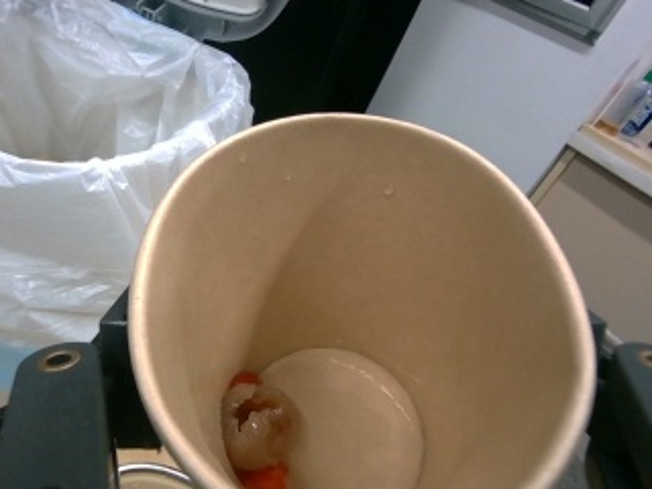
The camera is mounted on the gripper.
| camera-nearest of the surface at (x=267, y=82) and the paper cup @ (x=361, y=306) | the paper cup @ (x=361, y=306) |
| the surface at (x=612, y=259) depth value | 127.9 centimeters |
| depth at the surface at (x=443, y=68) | 151.8 centimeters |
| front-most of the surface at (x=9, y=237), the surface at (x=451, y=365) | the surface at (x=451, y=365) |
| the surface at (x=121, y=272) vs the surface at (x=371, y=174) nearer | the surface at (x=371, y=174) |
